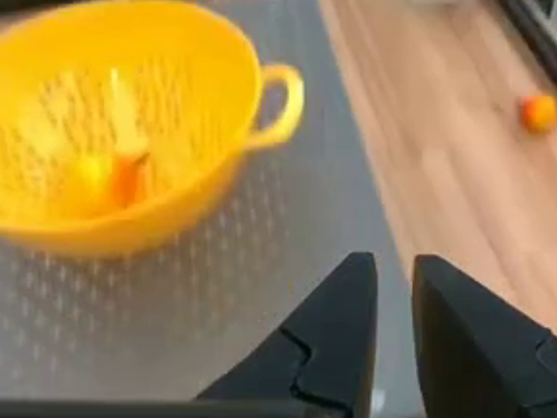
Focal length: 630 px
Which is the far one, the spot at pixel (101, 228) or the spot at pixel (12, 282)?
(A) the spot at pixel (101, 228)
(B) the spot at pixel (12, 282)
B
I'm wondering how far the spot at pixel (20, 79) is from the spot at pixel (239, 293).
(A) 3.6 in
(B) 6.4 in
B
Between the spot at pixel (14, 391) and the spot at pixel (20, 79), which is further from where the shot was taken?
(A) the spot at pixel (20, 79)
(B) the spot at pixel (14, 391)
A
Let me check the distance from the spot at pixel (101, 228) to the spot at pixel (14, 391).
(A) 3.6 in
(B) 1.7 in
(C) 0.8 in
A
